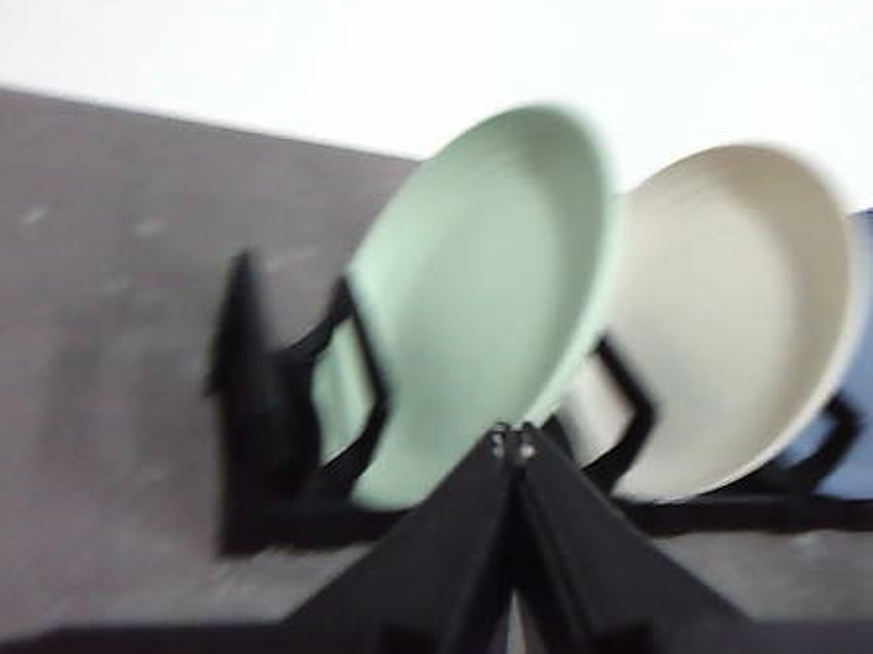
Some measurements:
Q1. How far forward, along the gripper's axis, is the black plate rack at column 286, row 498 from the tips of the jaws?
A1. Roughly 20.7 cm.

Q2. In the tool frame, what is the left/right and up/down move toward the black plate rack at column 286, row 498?
A2. Left by 9.6 cm, down by 15.1 cm.

Q3. sideways move needed to align with the pale green plate at column 482, row 267?
A3. Left by 1.4 cm.

